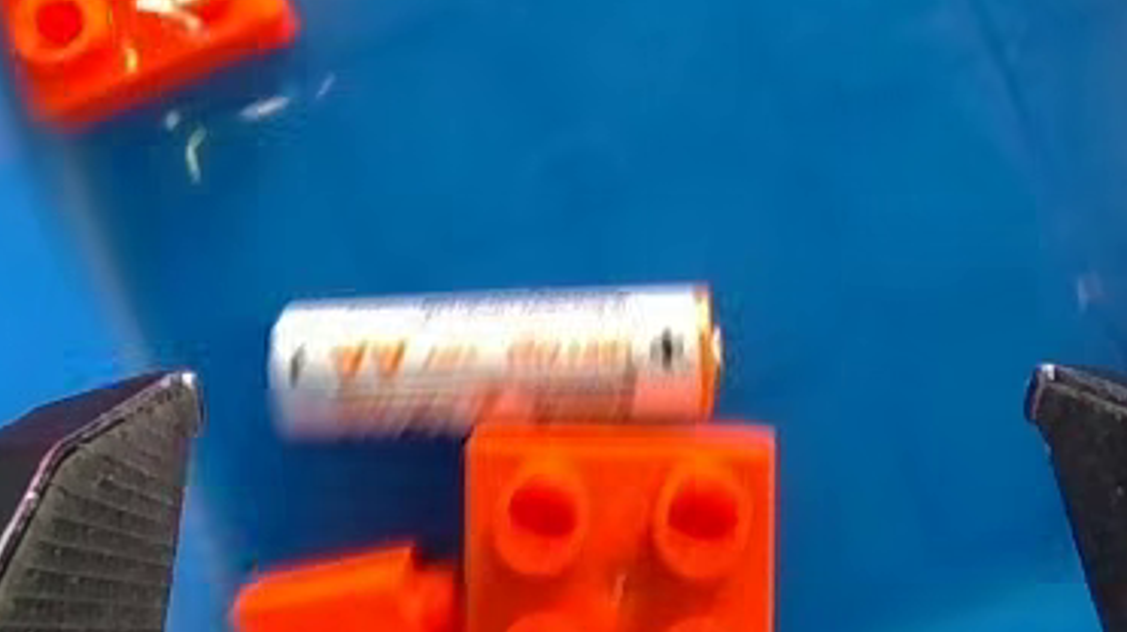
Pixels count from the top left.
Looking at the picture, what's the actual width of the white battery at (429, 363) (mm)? Around 13 mm, I'd say.
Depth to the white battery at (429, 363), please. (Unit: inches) Looks like 5 in.
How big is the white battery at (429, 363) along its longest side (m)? Around 0.05 m, longest side.
